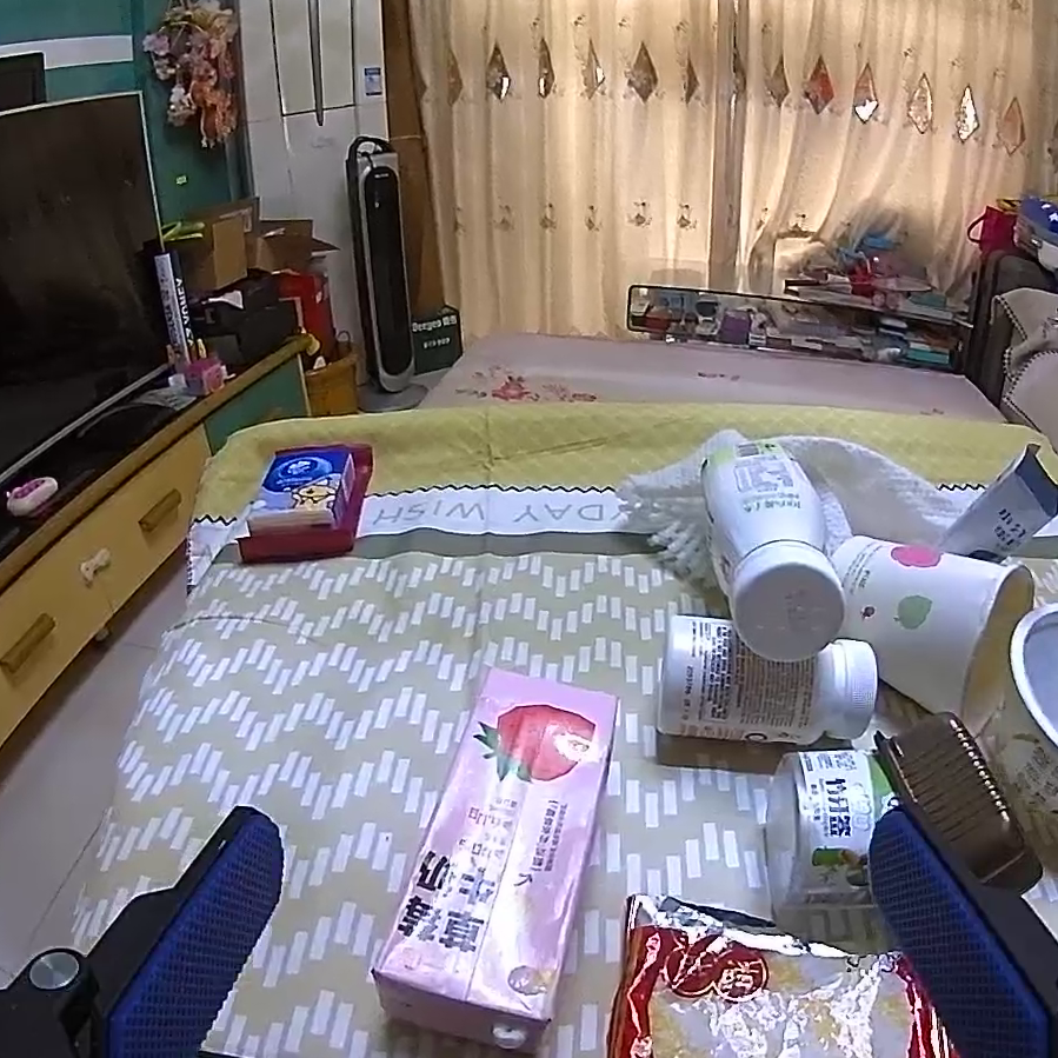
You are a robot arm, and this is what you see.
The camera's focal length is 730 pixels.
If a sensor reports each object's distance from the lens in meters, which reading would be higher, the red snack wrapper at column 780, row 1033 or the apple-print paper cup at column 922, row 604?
The apple-print paper cup
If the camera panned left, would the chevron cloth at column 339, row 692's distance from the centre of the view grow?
No
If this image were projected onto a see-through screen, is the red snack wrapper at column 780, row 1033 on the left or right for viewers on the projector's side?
Right
